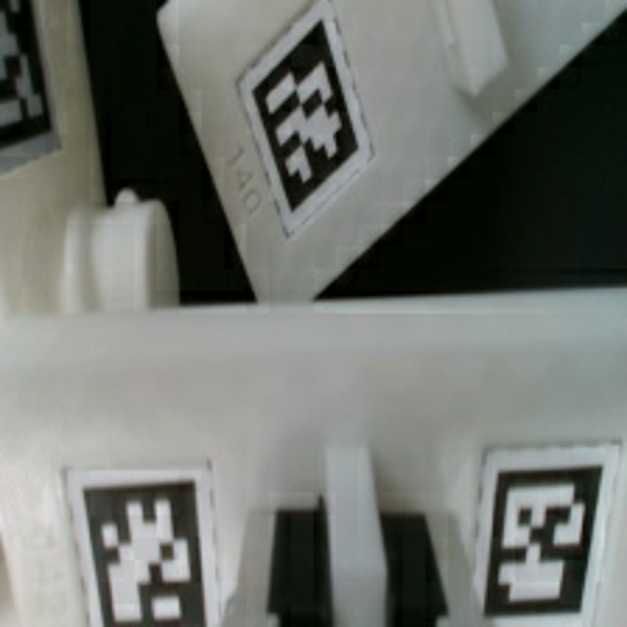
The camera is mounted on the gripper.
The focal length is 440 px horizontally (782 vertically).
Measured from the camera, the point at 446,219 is 13 cm away.
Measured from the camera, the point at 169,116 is 12 cm away.
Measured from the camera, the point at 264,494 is 7 cm away.
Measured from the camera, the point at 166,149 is 12 cm away.
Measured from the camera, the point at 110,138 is 12 cm away.
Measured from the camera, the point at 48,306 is 9 cm away.
